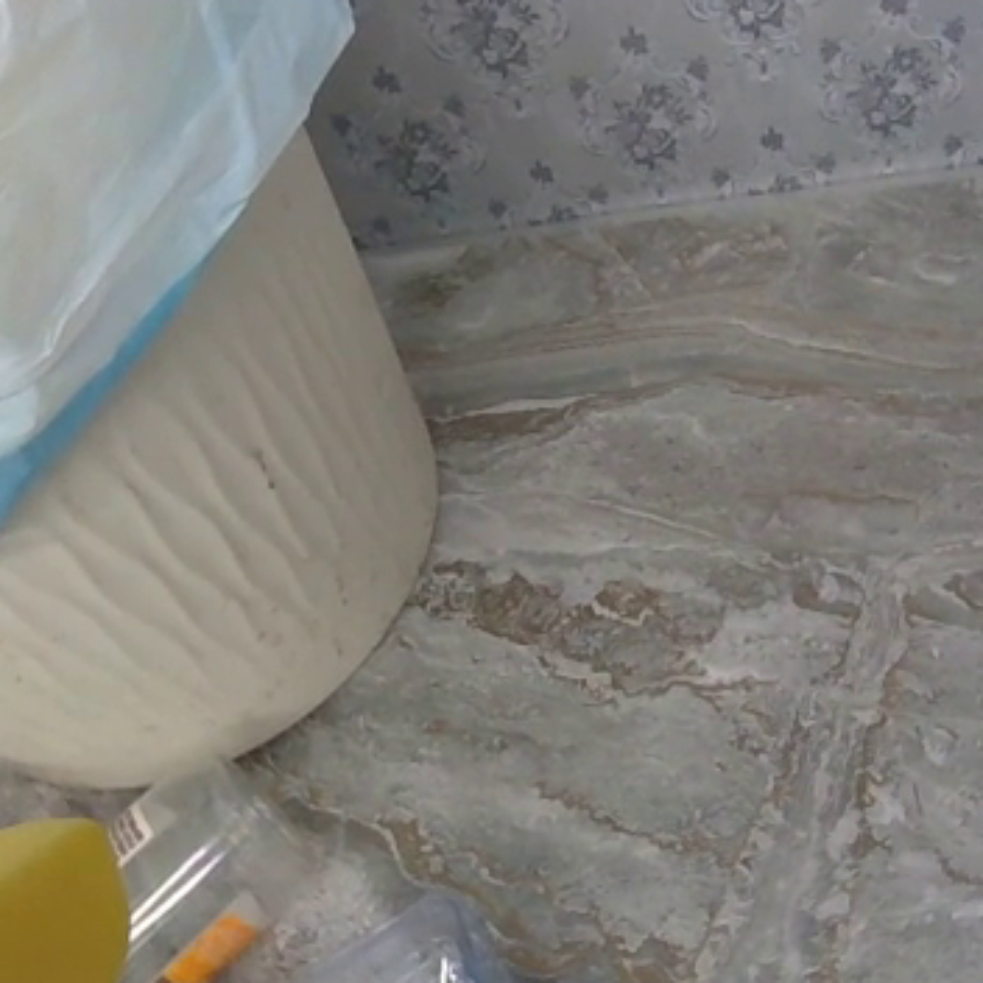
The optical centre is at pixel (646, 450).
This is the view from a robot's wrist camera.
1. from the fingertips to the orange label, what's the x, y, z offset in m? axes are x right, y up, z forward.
-0.127, -0.112, 0.234
